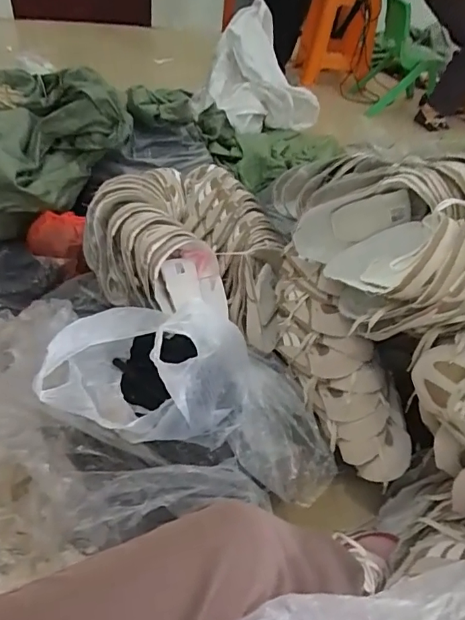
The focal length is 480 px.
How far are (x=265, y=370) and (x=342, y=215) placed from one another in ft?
0.99

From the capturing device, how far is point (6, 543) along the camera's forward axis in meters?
0.67

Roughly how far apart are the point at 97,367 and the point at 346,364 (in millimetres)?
403

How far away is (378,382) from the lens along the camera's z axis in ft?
2.69

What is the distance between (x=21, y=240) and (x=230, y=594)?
921 mm

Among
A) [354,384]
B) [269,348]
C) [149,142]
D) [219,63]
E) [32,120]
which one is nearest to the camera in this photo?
[354,384]

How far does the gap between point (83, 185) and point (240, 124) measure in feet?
2.93

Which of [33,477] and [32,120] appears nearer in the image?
[33,477]

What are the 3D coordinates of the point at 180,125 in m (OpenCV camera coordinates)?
(-0.159, -0.563, 1.451)

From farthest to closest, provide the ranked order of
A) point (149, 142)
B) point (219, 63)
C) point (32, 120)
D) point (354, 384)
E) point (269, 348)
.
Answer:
point (219, 63)
point (149, 142)
point (32, 120)
point (269, 348)
point (354, 384)

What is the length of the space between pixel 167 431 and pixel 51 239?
22.47 inches

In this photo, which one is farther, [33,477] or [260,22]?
[260,22]

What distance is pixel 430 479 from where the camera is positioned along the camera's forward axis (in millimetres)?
829

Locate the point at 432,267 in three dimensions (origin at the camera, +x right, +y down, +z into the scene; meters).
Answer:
(0.274, -0.058, 0.658)

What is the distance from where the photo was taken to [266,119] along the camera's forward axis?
2.19 m

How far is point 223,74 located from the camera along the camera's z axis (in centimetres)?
196.6

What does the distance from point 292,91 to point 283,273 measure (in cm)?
135.7

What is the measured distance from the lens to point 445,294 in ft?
2.12

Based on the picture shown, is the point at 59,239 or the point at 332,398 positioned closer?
the point at 332,398

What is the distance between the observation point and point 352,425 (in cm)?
79.5

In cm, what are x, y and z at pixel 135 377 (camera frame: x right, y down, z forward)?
(-14.6, 10.1, 71.4)

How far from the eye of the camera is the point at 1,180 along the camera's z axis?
1.04m

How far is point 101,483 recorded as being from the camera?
67.4 cm
